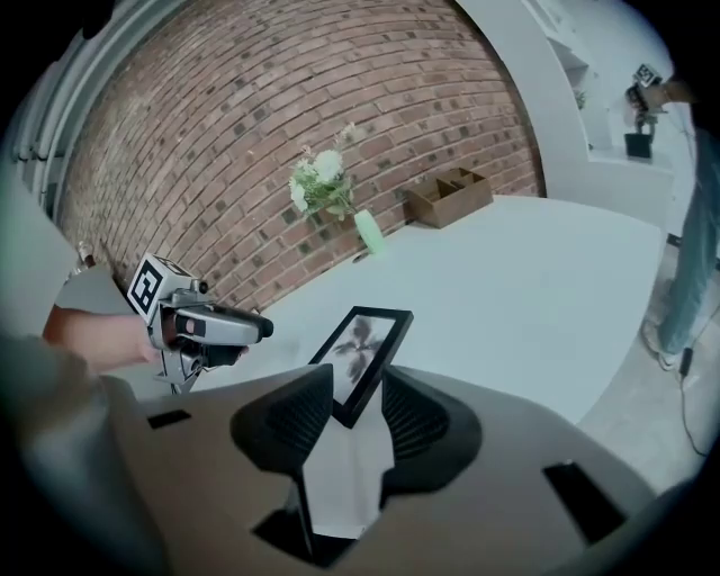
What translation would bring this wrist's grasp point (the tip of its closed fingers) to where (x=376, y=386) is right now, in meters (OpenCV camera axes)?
(0.022, 0.055, 0.062)

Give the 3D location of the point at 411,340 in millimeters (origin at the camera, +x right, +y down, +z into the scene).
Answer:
(61, 67, 201)

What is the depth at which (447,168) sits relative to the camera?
0.51 m

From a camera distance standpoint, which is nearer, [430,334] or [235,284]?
[430,334]

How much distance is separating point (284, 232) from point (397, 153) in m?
0.46

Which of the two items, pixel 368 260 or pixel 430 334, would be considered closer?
pixel 430 334

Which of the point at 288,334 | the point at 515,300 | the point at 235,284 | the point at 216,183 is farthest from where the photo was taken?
the point at 235,284

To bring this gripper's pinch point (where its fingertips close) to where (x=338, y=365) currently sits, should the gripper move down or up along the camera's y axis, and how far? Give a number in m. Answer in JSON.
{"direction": "down", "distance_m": 0.051}

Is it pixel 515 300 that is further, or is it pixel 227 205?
pixel 227 205

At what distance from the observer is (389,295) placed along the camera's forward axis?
0.975ft

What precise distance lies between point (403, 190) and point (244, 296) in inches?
27.98

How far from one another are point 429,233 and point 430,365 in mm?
360

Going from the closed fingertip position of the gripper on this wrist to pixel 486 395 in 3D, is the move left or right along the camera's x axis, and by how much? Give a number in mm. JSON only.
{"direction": "right", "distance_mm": 64}

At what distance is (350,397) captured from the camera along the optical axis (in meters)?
0.16

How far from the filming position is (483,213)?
36.7 centimetres

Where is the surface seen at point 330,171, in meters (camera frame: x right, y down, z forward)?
(-0.076, -0.272, 0.358)

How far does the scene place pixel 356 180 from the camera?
1.629 ft

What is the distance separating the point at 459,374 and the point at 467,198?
17.01 inches

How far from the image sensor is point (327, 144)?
43.4 centimetres

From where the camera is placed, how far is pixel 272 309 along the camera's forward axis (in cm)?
57.6

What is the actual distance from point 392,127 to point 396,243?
0.40 meters

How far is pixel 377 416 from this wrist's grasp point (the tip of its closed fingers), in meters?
0.09

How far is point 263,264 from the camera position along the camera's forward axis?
22.13 inches

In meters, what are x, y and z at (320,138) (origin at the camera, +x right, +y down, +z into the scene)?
(-0.129, -0.453, 0.422)

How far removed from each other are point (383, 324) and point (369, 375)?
0.07m

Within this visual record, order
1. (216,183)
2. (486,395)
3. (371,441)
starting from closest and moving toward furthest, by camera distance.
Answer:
(486,395), (371,441), (216,183)

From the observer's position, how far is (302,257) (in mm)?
574
